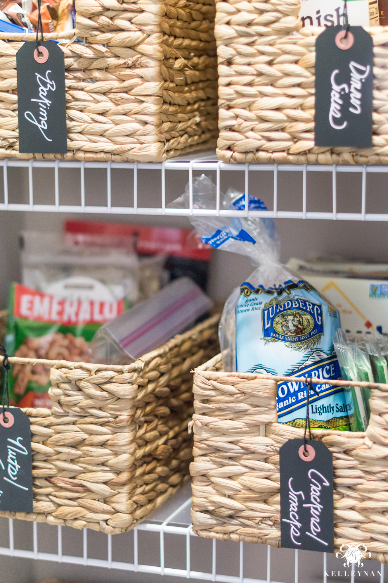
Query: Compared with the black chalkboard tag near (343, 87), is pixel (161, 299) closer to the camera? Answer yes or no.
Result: No.
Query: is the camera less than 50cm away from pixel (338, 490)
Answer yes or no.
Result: No.
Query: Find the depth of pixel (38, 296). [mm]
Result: ~1226mm.
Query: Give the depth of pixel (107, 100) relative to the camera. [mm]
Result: ~988mm.
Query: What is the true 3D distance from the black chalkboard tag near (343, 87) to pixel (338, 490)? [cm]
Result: ~41.1cm.
